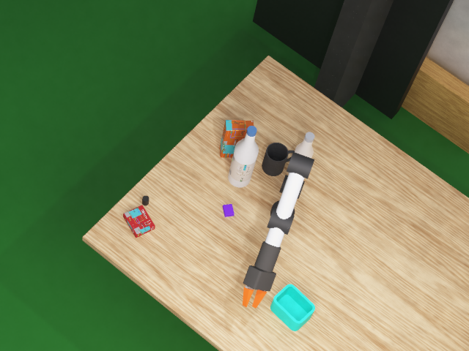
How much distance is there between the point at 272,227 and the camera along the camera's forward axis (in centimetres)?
281.1

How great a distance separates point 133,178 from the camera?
4220 millimetres

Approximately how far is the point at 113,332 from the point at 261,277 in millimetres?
1244

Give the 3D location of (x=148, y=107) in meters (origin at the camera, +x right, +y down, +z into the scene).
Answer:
(-0.385, -0.303, 4.407)

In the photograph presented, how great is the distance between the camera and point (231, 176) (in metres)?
3.24

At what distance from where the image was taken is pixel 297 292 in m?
3.04

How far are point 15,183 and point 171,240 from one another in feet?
4.05

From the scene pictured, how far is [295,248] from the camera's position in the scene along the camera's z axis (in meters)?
3.19

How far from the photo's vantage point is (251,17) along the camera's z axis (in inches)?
186.56

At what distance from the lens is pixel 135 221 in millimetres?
3137

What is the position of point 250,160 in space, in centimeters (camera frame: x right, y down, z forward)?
(5.2, -4.8, 312.9)

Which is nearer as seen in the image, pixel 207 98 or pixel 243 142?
pixel 243 142

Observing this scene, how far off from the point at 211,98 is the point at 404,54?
2.930ft

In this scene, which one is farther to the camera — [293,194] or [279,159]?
[279,159]

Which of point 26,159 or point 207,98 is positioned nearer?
point 26,159

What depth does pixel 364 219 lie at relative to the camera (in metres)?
3.28

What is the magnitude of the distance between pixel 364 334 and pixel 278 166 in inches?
24.28

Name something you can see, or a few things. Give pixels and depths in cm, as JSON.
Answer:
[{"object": "mug", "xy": [275, 159], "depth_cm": 334.5}, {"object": "bottle", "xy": [244, 159], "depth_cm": 312.1}]
